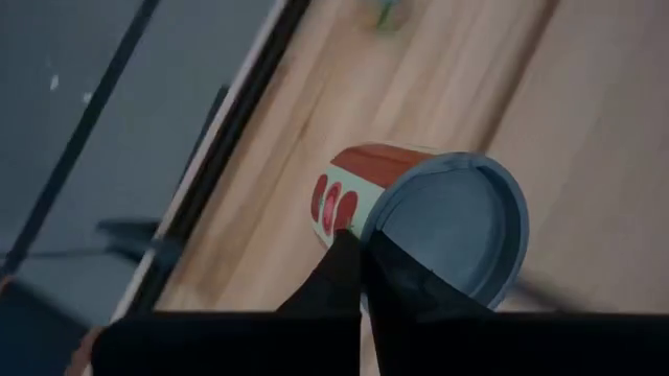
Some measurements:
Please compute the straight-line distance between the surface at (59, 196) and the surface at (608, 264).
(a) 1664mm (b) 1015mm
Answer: (a)
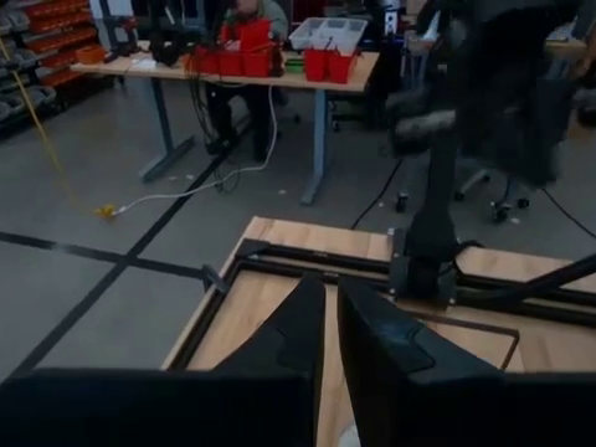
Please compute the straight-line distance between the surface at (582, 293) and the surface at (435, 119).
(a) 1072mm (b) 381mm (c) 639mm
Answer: (c)
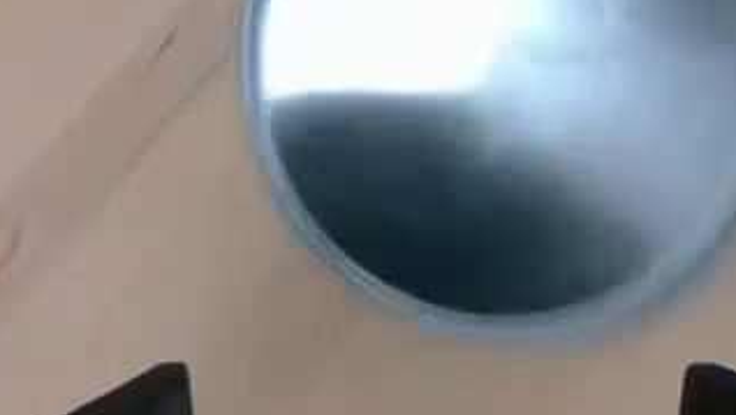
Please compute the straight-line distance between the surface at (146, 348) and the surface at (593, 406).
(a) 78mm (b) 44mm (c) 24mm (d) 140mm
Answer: (d)
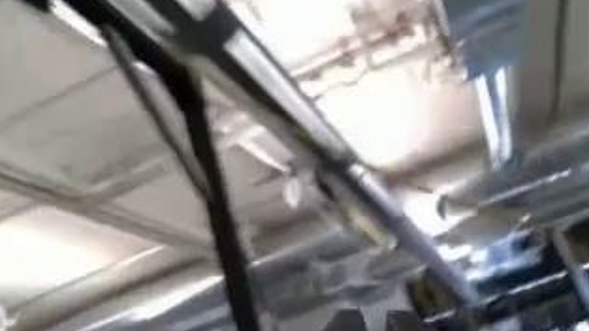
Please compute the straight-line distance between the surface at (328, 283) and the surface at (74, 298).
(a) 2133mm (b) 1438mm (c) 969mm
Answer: (a)
